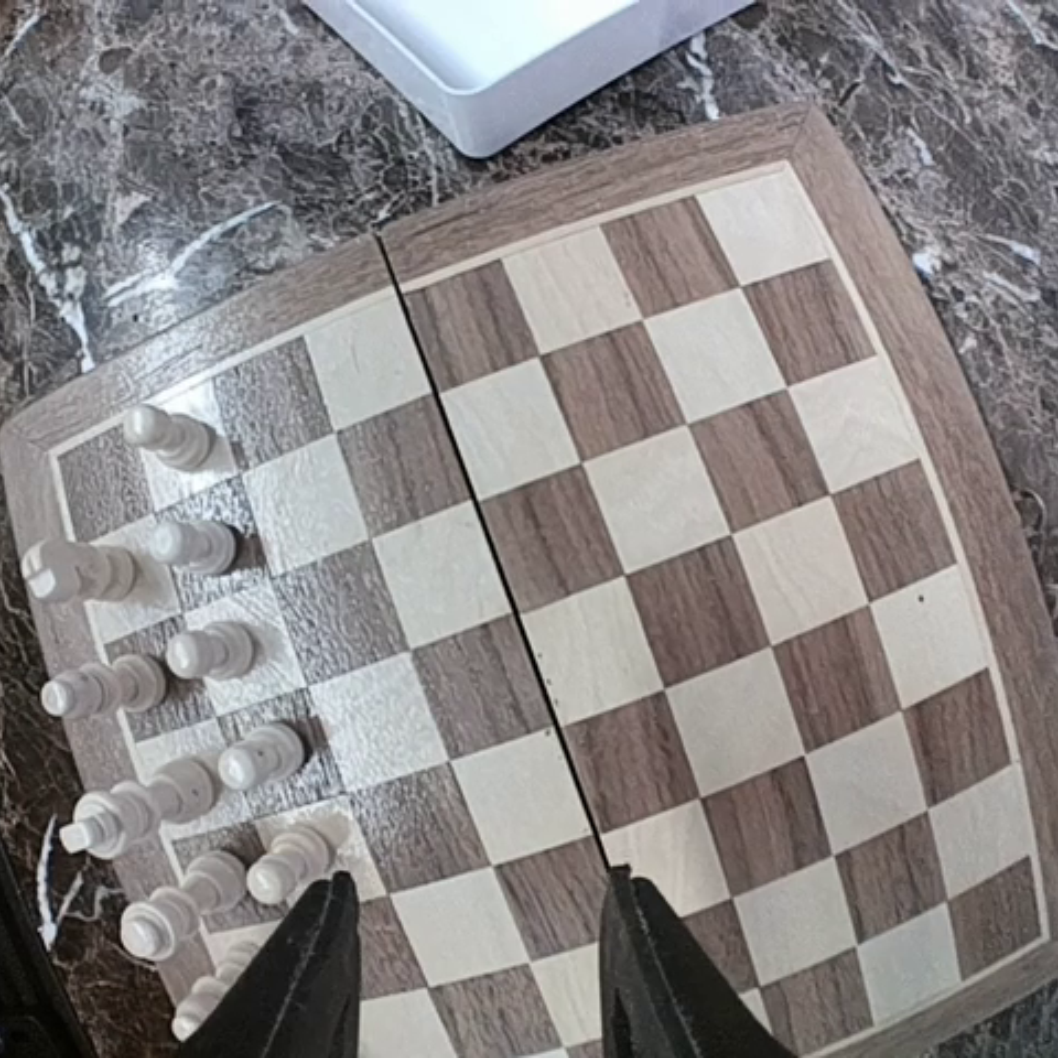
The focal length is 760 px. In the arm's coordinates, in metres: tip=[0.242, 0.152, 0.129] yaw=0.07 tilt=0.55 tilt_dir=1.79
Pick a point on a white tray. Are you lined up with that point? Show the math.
White tray: at (583, 45)
Where the gripper would land: (516, 770)
Offset right in the image ≈ 0.025 m
Offset up in the image ≈ 0.207 m
Image right, in the arm's axes = (cos(yaw), sin(yaw)) = (cos(0.07), sin(0.07)) = (0.998, 0.070)
Image up, in the arm's axes = (-sin(yaw), cos(yaw)) = (-0.070, 0.998)
Move = offset right × image right + offset up × image up = 0.025 × (0.998, 0.070) + 0.207 × (-0.070, 0.998) = (0.010, 0.208) m
New position = tip + move = (0.242, 0.152) + (0.010, 0.208) = (0.252, 0.360) m
Length of the move = √(0.010² + 0.208²) = 0.208 m
Lined up (within 0.02 m)? 0.208 ≥ 0.02, so no
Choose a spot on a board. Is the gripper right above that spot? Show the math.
Board: at (638, 567)
Where the gripper would land: (516, 770)
Offset right in the image ≈ 0.032 m
Offset up in the image ≈ 0.052 m
Image right, in the arm's axes = (cos(yaw), sin(yaw)) = (cos(0.07), sin(0.07)) = (0.998, 0.070)
Image up, in the arm's axes = (-sin(yaw), cos(yaw)) = (-0.070, 0.998)
Move = offset right × image right + offset up × image up = 0.032 × (0.998, 0.070) + 0.052 × (-0.070, 0.998) = (0.028, 0.054) m
New position = tip + move = (0.242, 0.152) + (0.028, 0.054) = (0.270, 0.206) m
Length of the move = √(0.028² + 0.054²) = 0.061 m
Lined up (within 0.02 m)? 0.061 ≥ 0.02, so no
